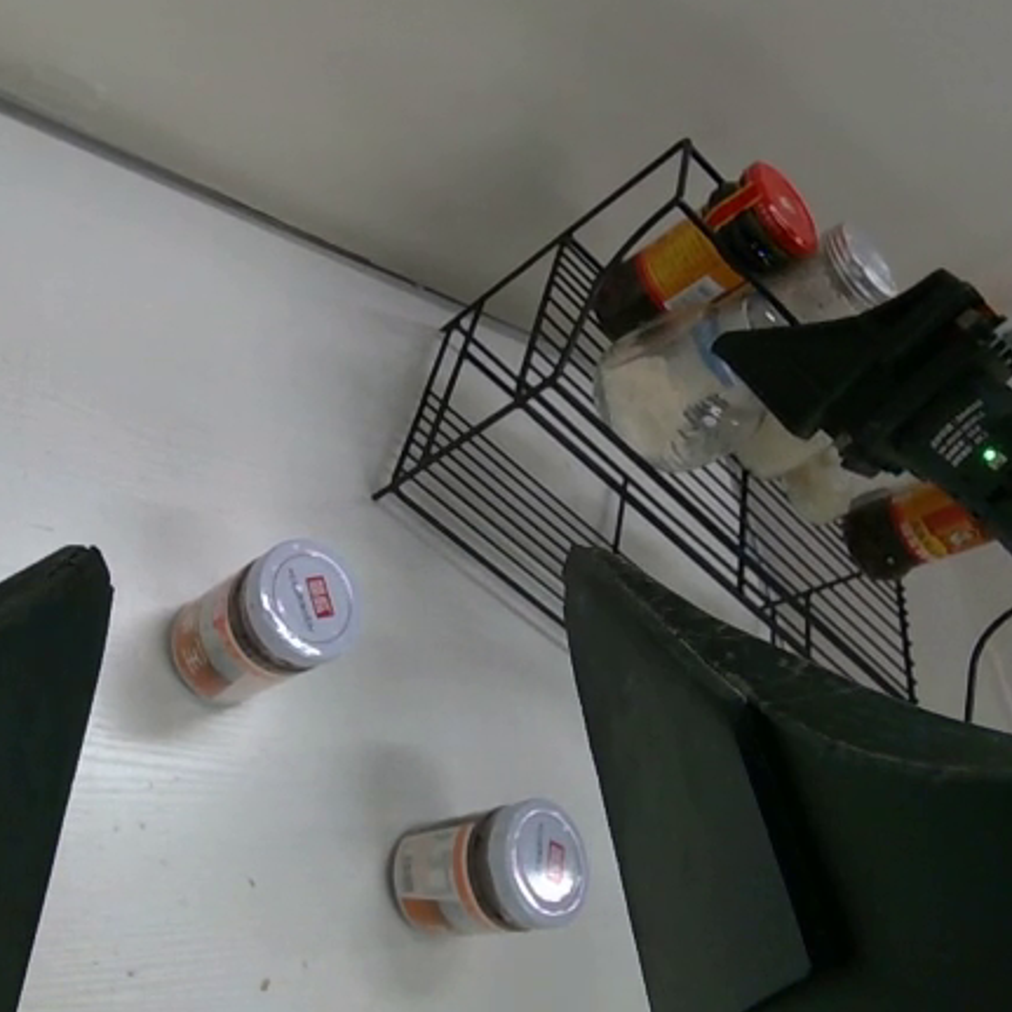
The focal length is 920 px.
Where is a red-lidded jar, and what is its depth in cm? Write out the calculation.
Pixel: (757, 217)
Endpoints: (595, 292), (803, 200)
Apparent size = sqrt((803 - 595)^2 + (292 - 200)^2) = 227 px
Real size ≈ 13.7 cm
Distance = focal length * real size / apparent size = 920 * 13.7 / 227 = 55.5 cm
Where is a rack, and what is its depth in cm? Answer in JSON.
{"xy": [496, 449], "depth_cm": 73.1}
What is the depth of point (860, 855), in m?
0.061
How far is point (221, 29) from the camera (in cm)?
56.9
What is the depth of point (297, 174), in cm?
67.7
